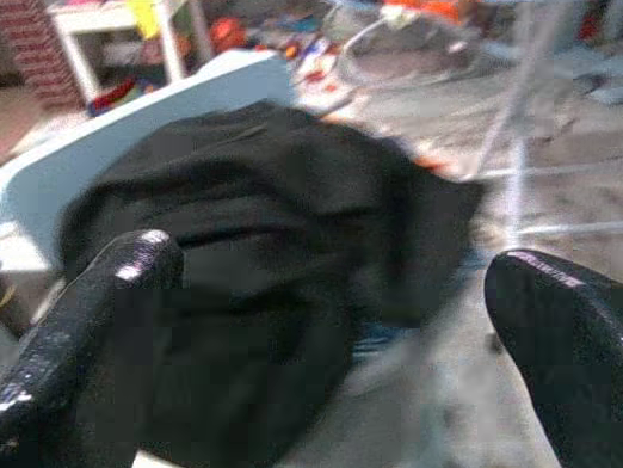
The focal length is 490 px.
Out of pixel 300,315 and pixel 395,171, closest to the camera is pixel 300,315.
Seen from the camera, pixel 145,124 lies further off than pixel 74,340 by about 0.471 m.
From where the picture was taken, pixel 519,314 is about 0.092 m away.
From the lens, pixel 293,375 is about 0.300 m away.
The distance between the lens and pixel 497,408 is 0.902 m.
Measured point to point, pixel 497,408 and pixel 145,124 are 0.780 m apart.
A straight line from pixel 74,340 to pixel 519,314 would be 0.076 m long.
